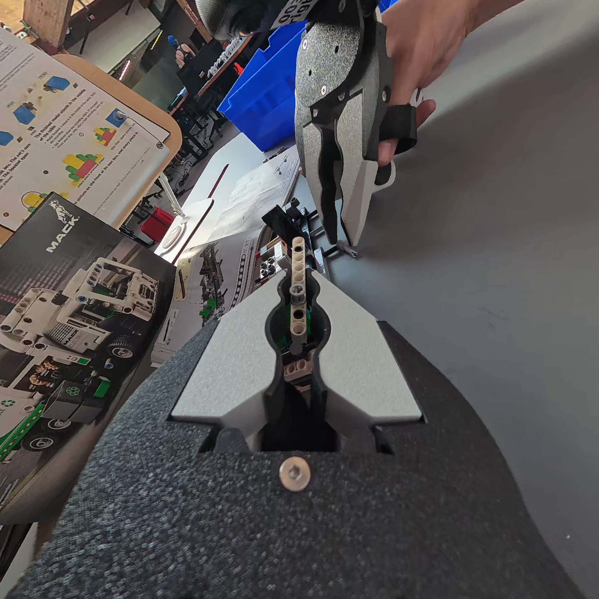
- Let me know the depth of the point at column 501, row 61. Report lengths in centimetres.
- approx. 22.7 centimetres
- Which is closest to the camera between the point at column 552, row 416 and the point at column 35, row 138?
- the point at column 552, row 416
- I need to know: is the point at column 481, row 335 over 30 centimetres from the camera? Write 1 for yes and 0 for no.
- 0
